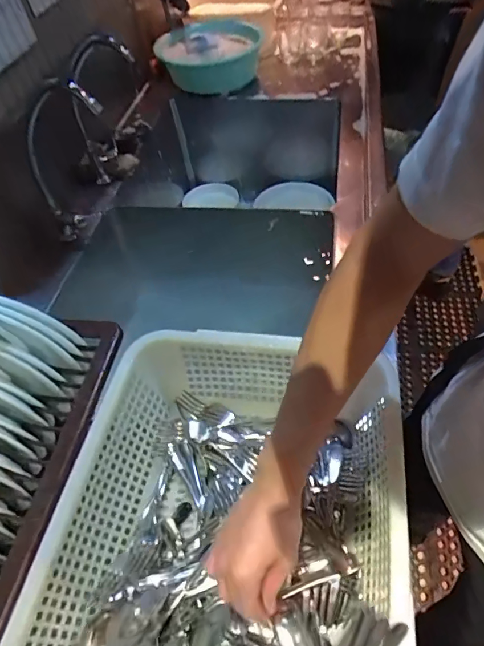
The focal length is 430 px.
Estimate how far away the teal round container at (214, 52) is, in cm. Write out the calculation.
Edge pixels: (153, 49), (261, 49)
Actual size: about 29.4 cm
Size in pixels = 261 - 153 = 108 px
Depth = focal length * actual size / size in pixels = 430 * 29.4 / 108 = 117.1 cm
